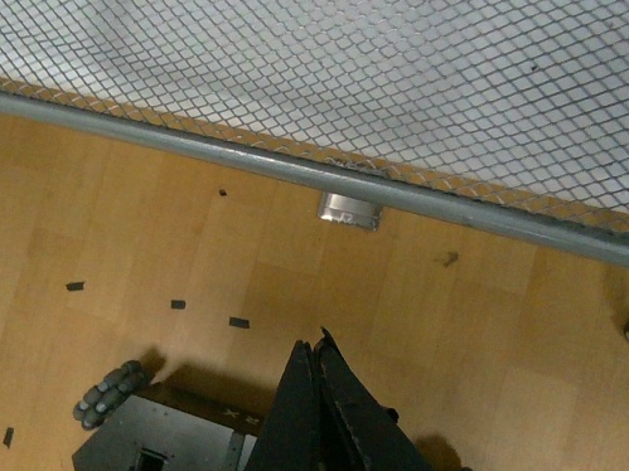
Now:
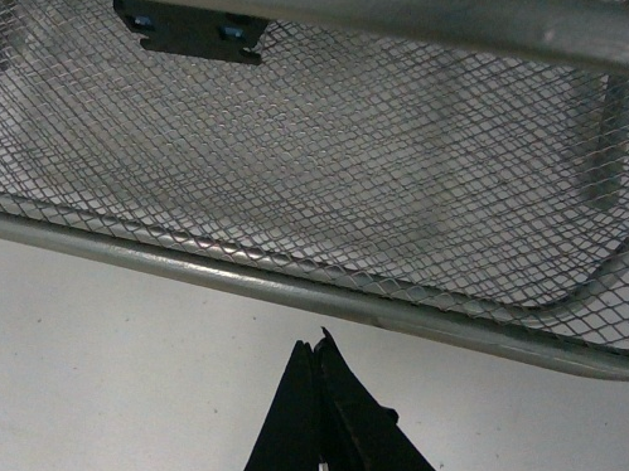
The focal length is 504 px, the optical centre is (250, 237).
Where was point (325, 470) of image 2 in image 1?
on the gripper
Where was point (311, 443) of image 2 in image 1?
on the gripper
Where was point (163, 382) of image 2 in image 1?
out of view
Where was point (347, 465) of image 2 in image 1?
on the gripper
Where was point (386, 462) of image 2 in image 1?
on the gripper
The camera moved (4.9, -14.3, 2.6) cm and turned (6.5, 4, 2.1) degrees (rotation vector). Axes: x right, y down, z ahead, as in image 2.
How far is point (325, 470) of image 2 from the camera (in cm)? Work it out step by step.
Same point in image 1: it moves with the camera, so can't triangulate
Estimated depth ≈ 8.7 cm
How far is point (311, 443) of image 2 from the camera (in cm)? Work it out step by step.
Same point in image 1: it moves with the camera, so can't triangulate
Estimated depth ≈ 7.2 cm
